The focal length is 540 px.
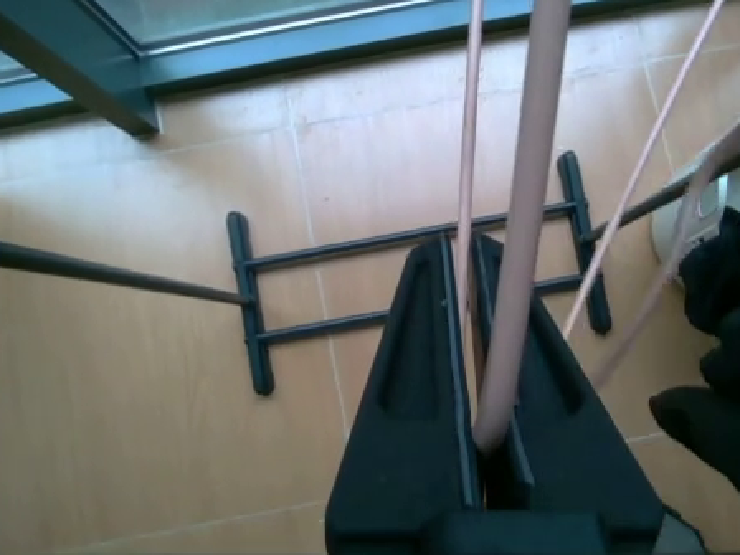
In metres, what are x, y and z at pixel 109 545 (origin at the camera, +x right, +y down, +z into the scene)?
(-0.542, 0.563, 1.176)

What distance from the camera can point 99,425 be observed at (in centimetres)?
120.5

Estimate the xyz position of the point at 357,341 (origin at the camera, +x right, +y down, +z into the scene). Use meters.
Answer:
(-0.026, 0.137, 1.178)

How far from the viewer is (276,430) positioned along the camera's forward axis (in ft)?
3.85

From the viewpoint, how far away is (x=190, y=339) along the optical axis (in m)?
1.21

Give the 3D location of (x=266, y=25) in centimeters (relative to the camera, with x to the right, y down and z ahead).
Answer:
(-22.1, -54.4, 118.7)

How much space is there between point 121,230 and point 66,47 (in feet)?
1.34

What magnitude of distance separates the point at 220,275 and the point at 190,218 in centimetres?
14.3

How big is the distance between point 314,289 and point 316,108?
0.41 meters

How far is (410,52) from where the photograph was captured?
121.7 centimetres

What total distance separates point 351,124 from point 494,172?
33.8 cm

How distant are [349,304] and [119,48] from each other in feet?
2.29

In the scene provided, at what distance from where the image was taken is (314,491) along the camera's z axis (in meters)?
1.15

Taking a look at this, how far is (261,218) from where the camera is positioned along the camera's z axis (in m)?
1.22

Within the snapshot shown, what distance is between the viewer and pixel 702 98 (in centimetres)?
115.1

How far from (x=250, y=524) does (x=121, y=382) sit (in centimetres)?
41.1

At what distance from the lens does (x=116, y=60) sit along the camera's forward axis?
1117 millimetres

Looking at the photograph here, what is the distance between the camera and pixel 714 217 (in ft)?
2.70
